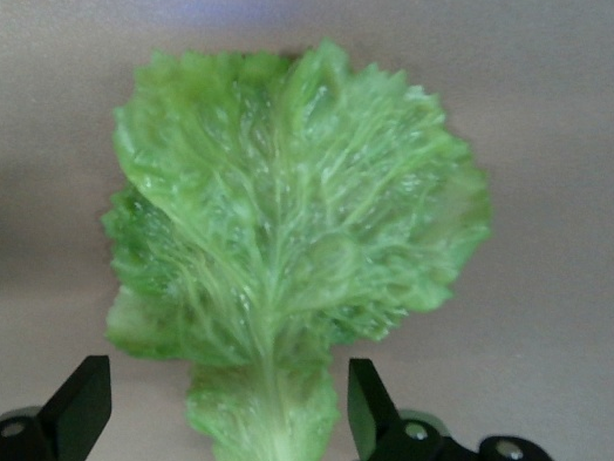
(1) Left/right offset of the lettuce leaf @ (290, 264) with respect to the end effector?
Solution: It's 0.7 inches right.
